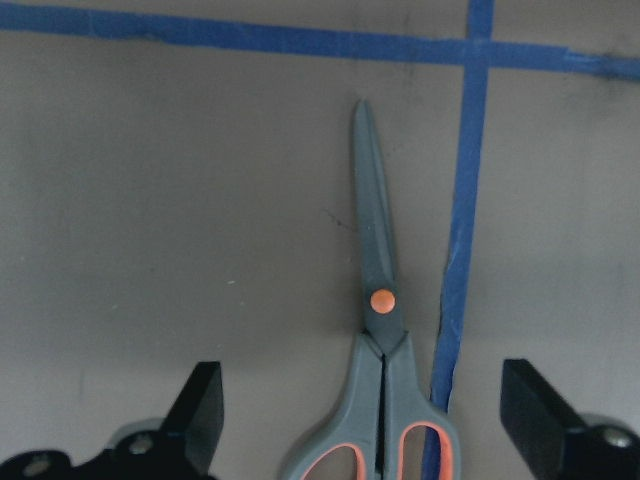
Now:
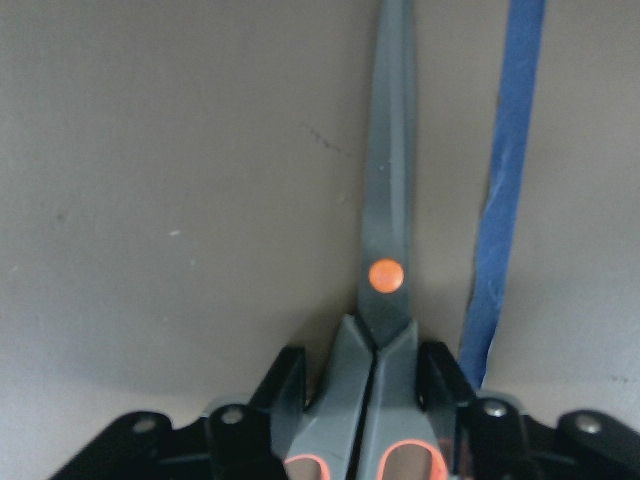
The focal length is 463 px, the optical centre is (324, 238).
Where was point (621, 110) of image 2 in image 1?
[536, 202]
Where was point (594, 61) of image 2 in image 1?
[516, 171]
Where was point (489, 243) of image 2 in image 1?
[451, 292]
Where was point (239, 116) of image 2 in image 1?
[280, 203]
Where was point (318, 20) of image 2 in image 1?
[334, 143]
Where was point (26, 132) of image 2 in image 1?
[133, 212]
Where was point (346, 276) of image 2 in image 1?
[350, 315]
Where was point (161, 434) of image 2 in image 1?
on the gripper
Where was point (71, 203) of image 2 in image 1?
[159, 260]
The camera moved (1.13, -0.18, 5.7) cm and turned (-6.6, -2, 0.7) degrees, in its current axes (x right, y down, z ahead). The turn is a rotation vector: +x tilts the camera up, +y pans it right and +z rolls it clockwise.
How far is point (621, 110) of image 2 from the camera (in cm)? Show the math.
In image 1: (536, 202)
Lens distortion: small
Without the rotation = (536, 202) rotated by (6.6, 2, -0.7) degrees = (559, 144)
Parallax in x = 559 − 621 = -62 px
Pixels from centre = 559 − 324 = 235 px
Depth = (focal length × move right − pixels from centre × move ahead) ÷ parallax = (463 × 1.13 − 235 × 5.7) ÷ (-62) = (523.19 − 1339.5) ÷ (-62) = -816.31 ÷ (-62) = 13.2 cm
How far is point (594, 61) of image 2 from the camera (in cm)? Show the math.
In image 1: (516, 171)
Lens distortion: small
Without the rotation = (516, 171) rotated by (6.6, 2, -0.7) degrees = (539, 111)
Parallax in x = 539 − 594 = -55 px
Pixels from centre = 539 − 324 = 215 px
Depth = (focal length × move right − pixels from centre × move ahead) ÷ parallax = (463 × 1.13 − 215 × 5.7) ÷ (-55) = (523.19 − 1225.5) ÷ (-55) = -702.31 ÷ (-55) = 12.8 cm
